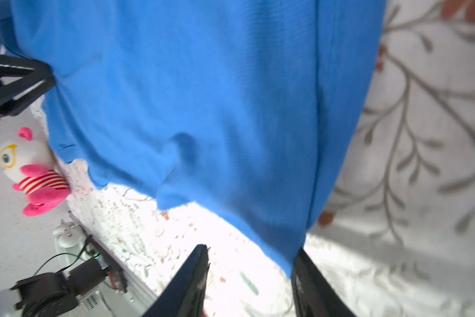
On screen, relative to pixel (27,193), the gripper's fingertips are lower.
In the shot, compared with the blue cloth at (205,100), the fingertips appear lower.
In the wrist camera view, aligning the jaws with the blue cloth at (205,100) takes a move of 2.3 cm to the left and 6.8 cm up.
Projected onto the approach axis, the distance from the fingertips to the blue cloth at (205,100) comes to 4.1 cm.
